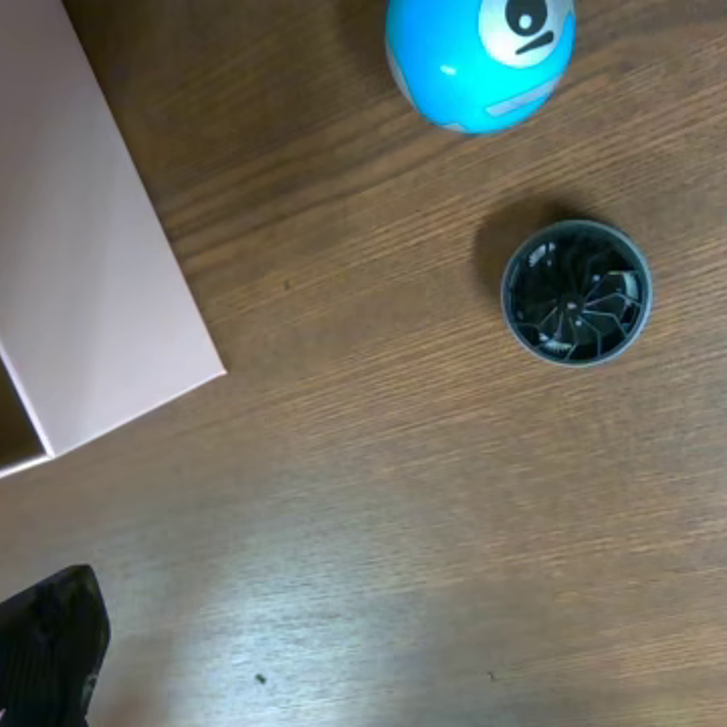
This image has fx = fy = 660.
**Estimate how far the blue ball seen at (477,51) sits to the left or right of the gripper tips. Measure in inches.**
Around 0.6 inches right.

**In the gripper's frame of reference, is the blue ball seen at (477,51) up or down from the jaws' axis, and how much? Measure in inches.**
It's 2.9 inches up in the gripper's frame.

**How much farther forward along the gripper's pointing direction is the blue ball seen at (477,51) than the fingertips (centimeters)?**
About 13.9 centimeters, forward only.

